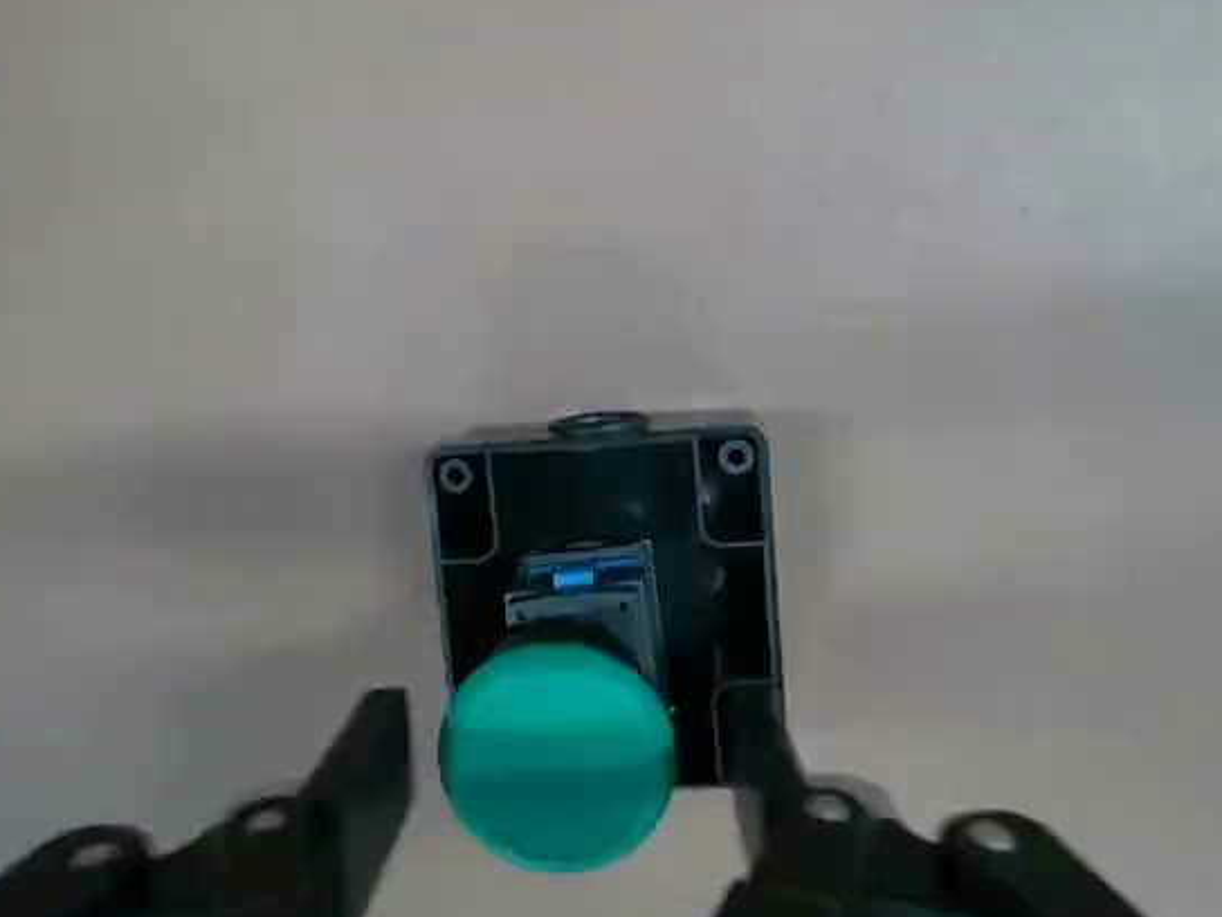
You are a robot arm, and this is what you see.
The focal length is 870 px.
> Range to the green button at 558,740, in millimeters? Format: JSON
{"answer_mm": 133}
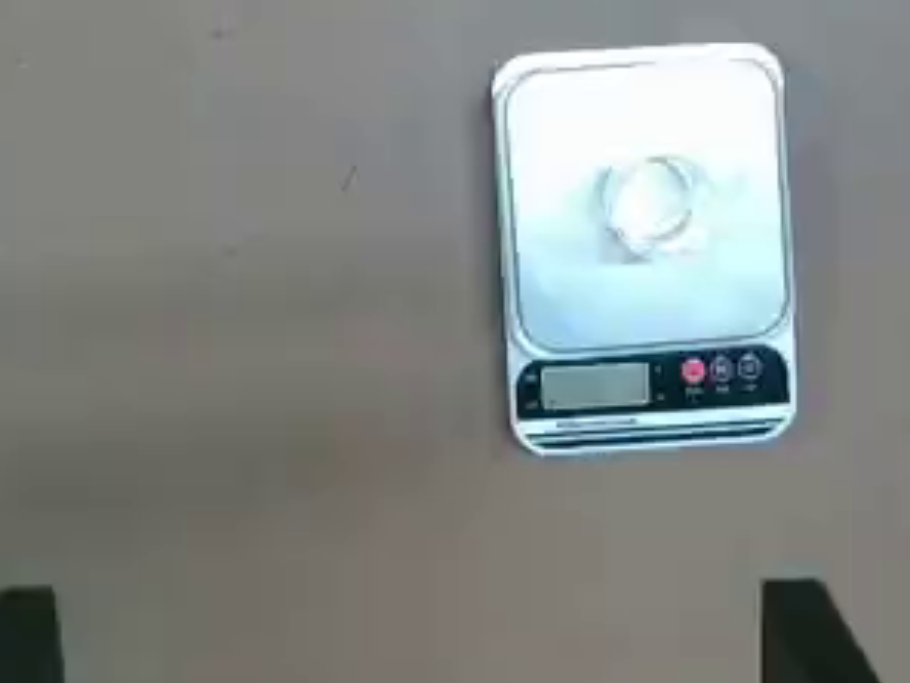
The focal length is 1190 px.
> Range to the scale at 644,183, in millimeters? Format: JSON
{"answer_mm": 589}
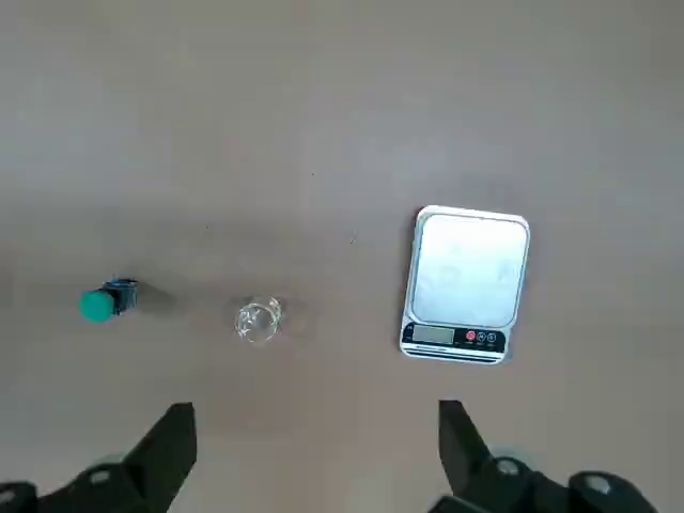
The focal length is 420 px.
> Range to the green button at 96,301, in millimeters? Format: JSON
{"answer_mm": 478}
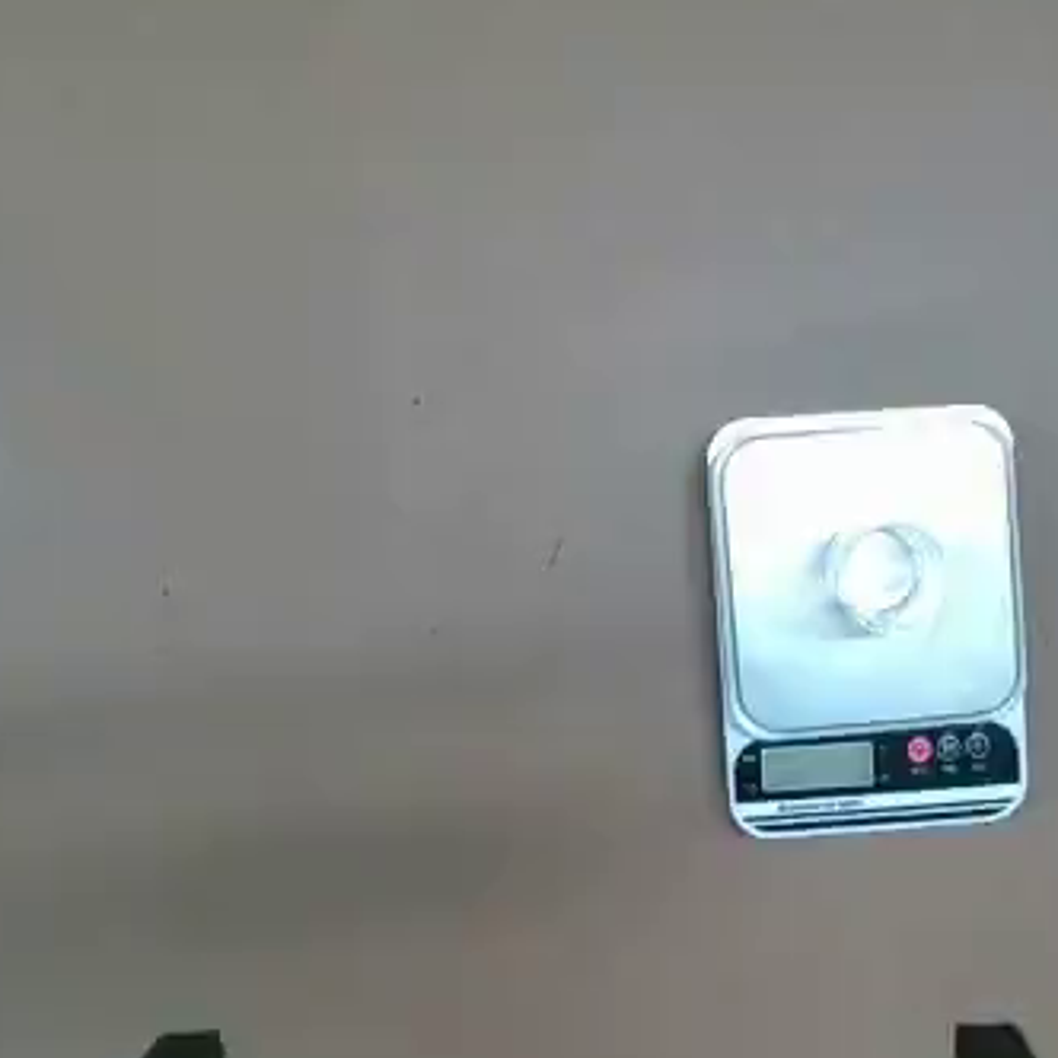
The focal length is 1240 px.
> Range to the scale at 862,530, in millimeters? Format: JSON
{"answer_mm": 580}
